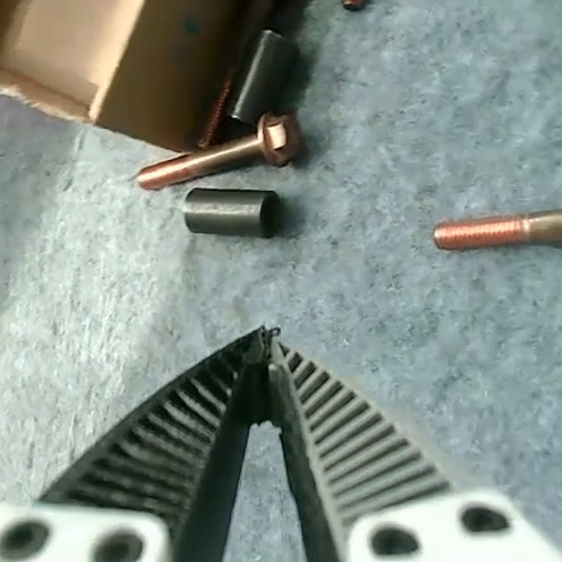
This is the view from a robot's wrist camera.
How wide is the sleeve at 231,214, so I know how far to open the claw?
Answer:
about 1.7 cm
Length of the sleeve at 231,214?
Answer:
about 3.8 cm
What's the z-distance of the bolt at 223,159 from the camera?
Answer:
about 22.4 cm
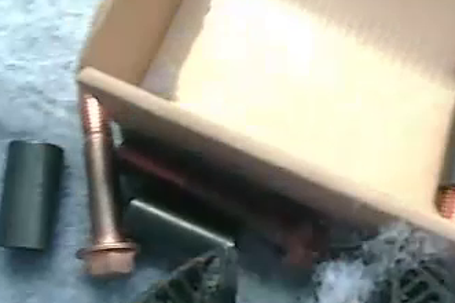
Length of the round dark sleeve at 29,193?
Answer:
about 3.3 cm
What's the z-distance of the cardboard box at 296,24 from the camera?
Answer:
about 22.7 cm
